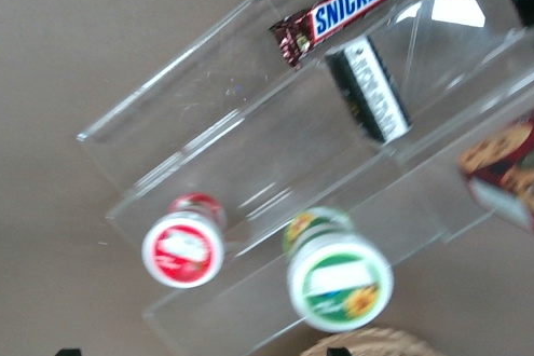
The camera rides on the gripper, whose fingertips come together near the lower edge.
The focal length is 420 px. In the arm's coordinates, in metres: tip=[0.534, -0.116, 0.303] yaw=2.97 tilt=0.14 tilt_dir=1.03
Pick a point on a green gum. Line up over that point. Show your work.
Green gum: pixel (339, 275)
Spot straight below the gripper: (238, 184)
Gap right in the image ≈ 0.065 m
Gap up in the image ≈ -0.004 m
Image right, in the arm's axes = (cos(yaw), sin(yaw)) = (cos(2.97), sin(2.97)) = (-0.985, 0.171)
Image up, in the arm's axes = (-sin(yaw), cos(yaw)) = (-0.171, -0.985)
Move = gap right * image right + gap up * image up = 0.065 * (-0.985, 0.171) + (-0.004) * (-0.171, -0.985) = (-0.063, 0.015) m
Target = tip + move = (0.534, -0.116) + (-0.063, 0.015) = (0.471, -0.101) m
Distance to move = sqrt((-0.063)^2 + 0.015^2) = 0.065 m
Lined up before the move (within 0.02 m)? 0.065 >= 0.02, so no
